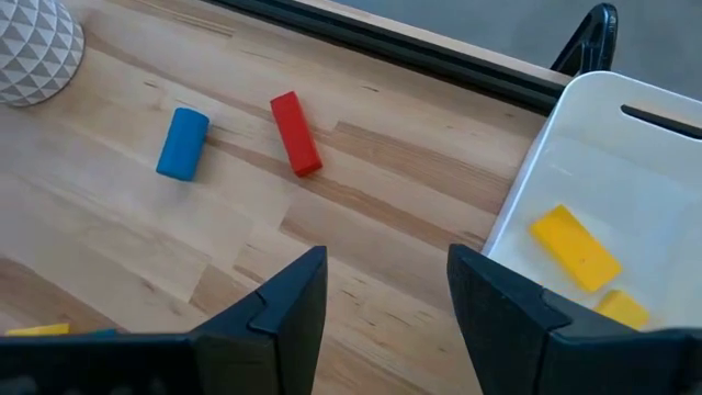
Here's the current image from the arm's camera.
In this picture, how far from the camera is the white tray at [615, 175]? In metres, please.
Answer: 0.286 metres
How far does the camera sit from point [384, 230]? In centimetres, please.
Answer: 30.6 centimetres
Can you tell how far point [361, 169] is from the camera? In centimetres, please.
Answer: 32.1 centimetres
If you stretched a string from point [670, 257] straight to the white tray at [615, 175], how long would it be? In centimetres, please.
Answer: 7.2 centimetres
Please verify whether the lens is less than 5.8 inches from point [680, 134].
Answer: no
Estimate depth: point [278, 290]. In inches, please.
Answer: 2.9 inches
